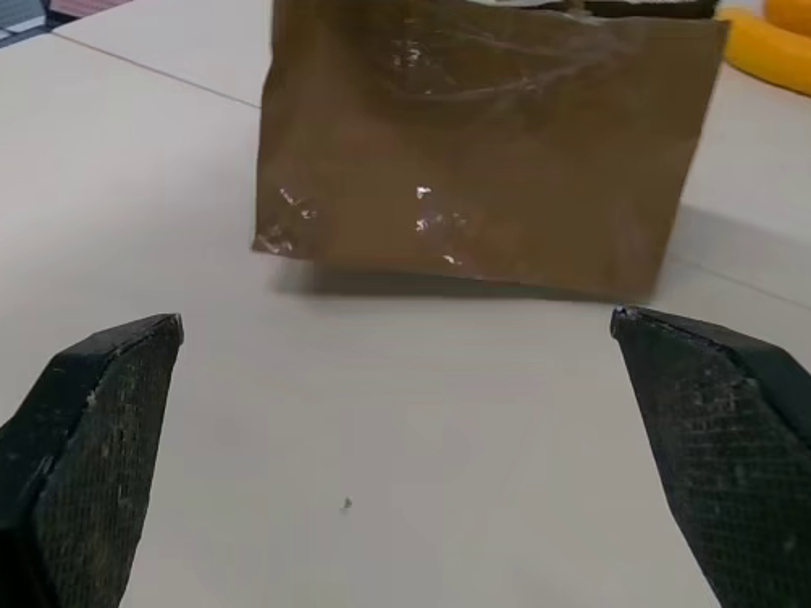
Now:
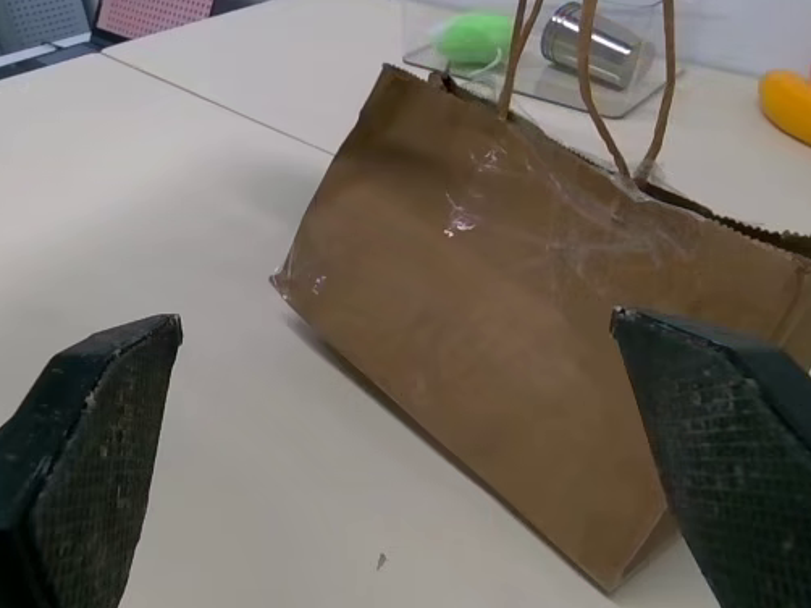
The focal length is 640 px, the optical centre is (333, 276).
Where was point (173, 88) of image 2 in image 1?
[127, 63]
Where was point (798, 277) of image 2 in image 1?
moved
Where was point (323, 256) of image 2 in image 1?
[279, 215]
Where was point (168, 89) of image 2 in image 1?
[122, 65]
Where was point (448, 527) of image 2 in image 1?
[413, 469]
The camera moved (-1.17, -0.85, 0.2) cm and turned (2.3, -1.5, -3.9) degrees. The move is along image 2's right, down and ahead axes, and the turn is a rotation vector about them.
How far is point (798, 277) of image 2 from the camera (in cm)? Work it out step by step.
Same point in image 1: it moved, so can't triangulate
Depth by eye ~ 18.5 cm
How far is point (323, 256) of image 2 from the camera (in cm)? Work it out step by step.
Same point in image 1: (279, 215)
Lens distortion: small
With the camera's turn undone = (279, 215) rotated by (-2.3, 1.5, 3.9) degrees = (299, 238)
Disparity in x = 299 - 323 = -24 px
Pixels from centre = 299 - 333 = -34 px
Depth = (focal length * move right - pixels from centre * move ahead) / disparity = (640 * (-1.17) - (-34) * 0.2) / (-24) = (-748.8 - (-6.8)) / (-24) = -742 / (-24) = 30.9 cm
